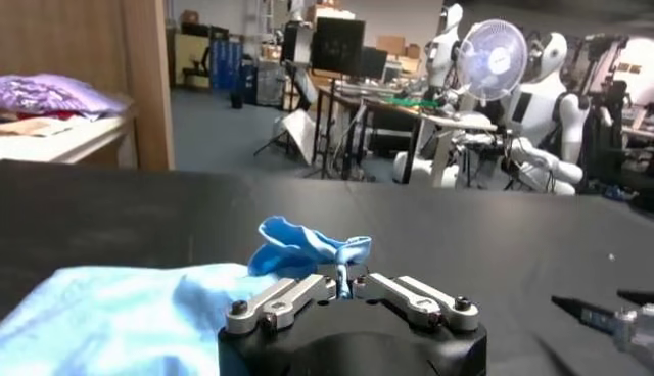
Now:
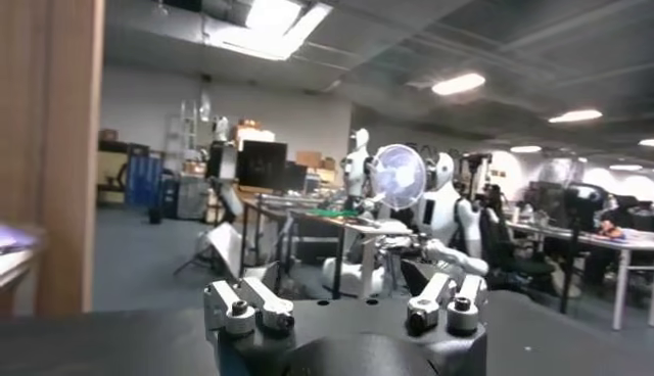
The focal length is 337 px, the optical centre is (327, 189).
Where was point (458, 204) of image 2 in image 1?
[561, 99]
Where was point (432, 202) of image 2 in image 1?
[529, 96]
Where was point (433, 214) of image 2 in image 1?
[528, 109]
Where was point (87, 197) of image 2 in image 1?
[161, 68]
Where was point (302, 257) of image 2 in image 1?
[375, 150]
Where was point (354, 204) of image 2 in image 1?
[434, 96]
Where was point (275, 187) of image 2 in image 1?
[349, 72]
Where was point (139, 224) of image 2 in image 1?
[223, 108]
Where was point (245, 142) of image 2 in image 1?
[319, 19]
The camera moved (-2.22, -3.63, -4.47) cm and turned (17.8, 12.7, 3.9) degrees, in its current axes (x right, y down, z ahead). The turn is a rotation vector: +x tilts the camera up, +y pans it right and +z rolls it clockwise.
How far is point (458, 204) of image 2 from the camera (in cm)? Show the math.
Same point in image 1: (561, 99)
Lens distortion: small
Corrected for the turn = (561, 99) rotated by (-17.8, -12.7, -3.9) degrees = (455, 199)
Shift in y = 199 - 204 = -5 px, too small to triangulate
Depth by eye ≈ 195.8 cm
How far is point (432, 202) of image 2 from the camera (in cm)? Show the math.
Same point in image 1: (529, 96)
Lens distortion: small
Corrected for the turn = (529, 96) rotated by (-17.8, -12.7, -3.9) degrees = (430, 197)
Shift in y = 197 - 202 = -5 px, too small to triangulate
Depth by eye ≈ 213.6 cm
